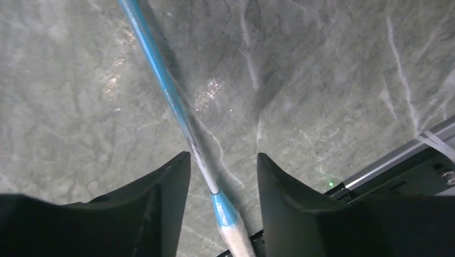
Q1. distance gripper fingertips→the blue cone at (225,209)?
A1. 3.0 in

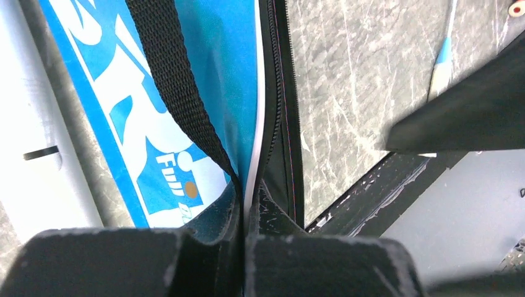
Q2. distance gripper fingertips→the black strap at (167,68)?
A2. 2.8 in

